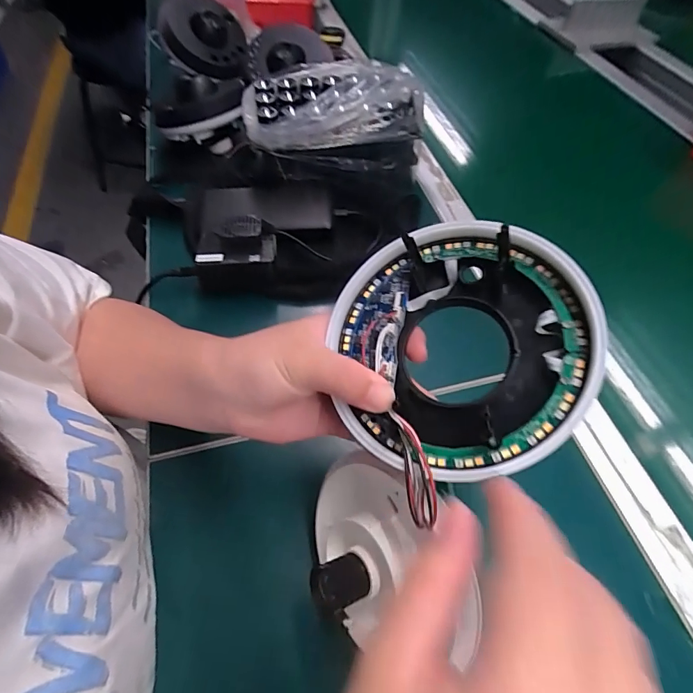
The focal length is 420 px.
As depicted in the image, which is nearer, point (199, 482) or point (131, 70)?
point (199, 482)

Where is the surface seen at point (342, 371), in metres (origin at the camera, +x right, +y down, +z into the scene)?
(-0.002, 0.013, 0.213)

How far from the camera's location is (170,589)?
1.023 ft

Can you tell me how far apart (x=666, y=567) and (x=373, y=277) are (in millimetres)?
300

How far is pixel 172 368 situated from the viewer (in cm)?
25.8

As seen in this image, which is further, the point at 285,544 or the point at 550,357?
the point at 285,544

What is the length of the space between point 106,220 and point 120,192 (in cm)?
17.1

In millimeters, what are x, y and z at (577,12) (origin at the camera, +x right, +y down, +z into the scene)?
(437, -634, 793)

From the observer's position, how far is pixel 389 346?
232mm

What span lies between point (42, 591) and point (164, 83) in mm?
738

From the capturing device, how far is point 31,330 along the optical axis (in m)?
0.251

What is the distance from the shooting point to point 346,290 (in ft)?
0.792

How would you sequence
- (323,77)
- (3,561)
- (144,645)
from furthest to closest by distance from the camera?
(323,77) > (144,645) > (3,561)

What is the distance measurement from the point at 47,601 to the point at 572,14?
1130mm

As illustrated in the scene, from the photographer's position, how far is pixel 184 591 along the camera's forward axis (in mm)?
312

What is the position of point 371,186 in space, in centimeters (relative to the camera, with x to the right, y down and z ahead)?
(3.3, -20.6, 53.8)

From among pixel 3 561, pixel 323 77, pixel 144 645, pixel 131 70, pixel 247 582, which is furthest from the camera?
pixel 131 70

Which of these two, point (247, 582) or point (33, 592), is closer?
point (33, 592)

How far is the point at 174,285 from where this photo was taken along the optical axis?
44.1 centimetres

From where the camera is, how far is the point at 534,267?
0.217m

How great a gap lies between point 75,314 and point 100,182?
1.624 meters

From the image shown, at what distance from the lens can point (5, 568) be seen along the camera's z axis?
0.594ft

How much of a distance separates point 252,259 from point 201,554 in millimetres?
261
